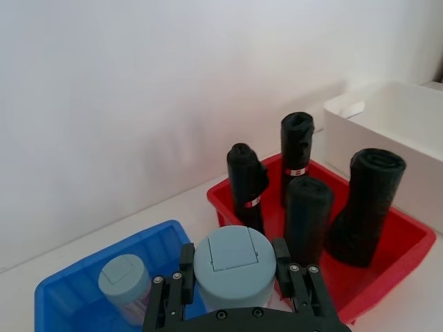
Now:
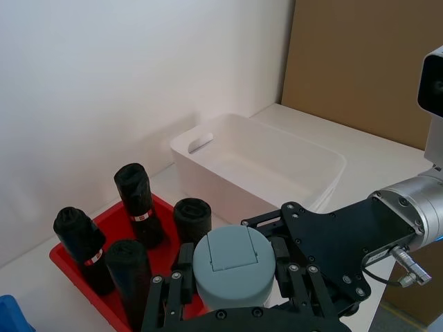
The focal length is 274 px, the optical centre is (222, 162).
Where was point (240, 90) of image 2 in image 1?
[396, 61]
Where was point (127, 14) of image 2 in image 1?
out of view
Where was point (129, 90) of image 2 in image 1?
[287, 46]
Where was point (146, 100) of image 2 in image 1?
[301, 59]
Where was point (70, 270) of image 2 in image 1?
[227, 210]
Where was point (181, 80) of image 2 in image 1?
[338, 40]
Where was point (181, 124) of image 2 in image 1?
[327, 91]
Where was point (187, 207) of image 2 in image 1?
[372, 156]
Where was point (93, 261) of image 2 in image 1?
[252, 204]
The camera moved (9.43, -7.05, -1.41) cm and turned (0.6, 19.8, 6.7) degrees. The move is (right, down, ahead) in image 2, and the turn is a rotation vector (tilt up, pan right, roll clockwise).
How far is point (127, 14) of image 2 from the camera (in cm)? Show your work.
In image 1: out of view, so can't triangulate
Depth ≈ 44.2 cm
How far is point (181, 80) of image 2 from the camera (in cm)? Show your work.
In image 1: (338, 40)
Lens distortion: small
Corrected for the turn = (338, 40) rotated by (-0.6, -19.8, -6.7) degrees = (224, 45)
Parallax in x = 224 − 181 = 43 px
Pixels from centre = 224 − 222 = 2 px
Depth = (focal length × move right − pixels from centre × move ahead) ÷ parallax = (274 × 9.43 − 2 × (-1.41)) ÷ 43 = (2583.82 − (-2.82)) ÷ 43 = 2586.64 ÷ 43 = 60.2 cm
